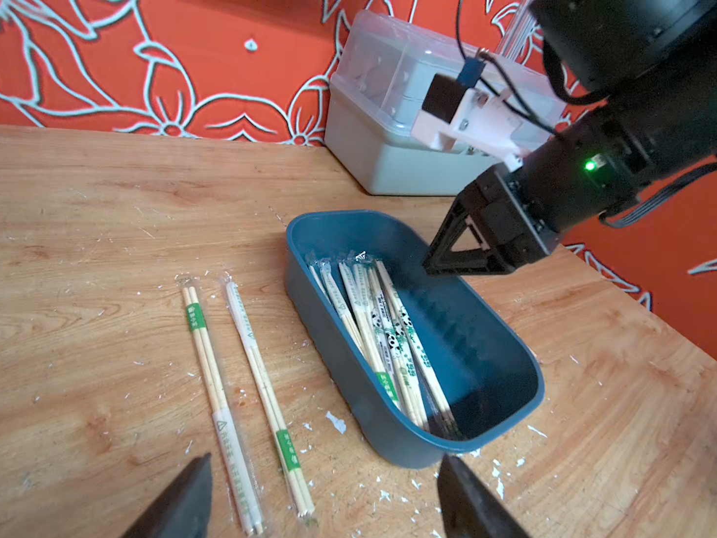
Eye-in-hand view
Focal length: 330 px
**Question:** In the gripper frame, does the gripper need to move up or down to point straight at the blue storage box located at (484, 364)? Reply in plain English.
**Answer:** You'd move down.

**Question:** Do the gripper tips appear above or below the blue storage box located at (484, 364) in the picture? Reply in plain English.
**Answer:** The gripper tips appear below the blue storage box located at (484, 364) in the picture.

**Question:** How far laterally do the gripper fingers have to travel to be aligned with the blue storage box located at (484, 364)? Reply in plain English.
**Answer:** Something like 158 mm to the right.

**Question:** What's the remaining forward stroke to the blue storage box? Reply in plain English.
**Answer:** 188 mm.

